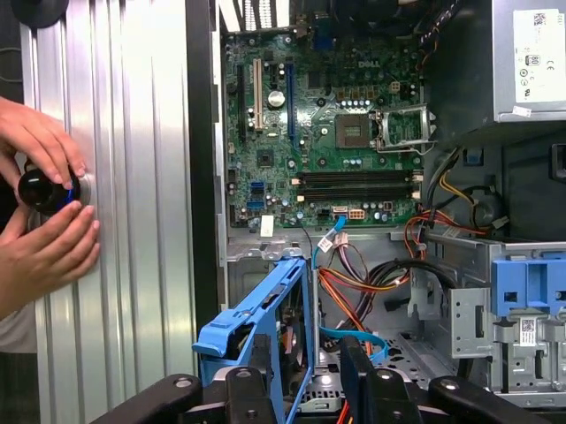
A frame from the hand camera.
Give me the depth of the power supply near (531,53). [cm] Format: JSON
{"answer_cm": 29.6}
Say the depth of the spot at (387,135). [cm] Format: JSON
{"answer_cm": 43.3}
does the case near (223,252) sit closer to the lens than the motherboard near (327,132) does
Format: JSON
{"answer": true}
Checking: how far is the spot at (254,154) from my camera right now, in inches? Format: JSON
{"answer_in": 17.4}
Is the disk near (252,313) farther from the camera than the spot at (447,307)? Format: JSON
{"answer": false}
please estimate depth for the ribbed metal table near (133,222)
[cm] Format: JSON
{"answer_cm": 46.5}
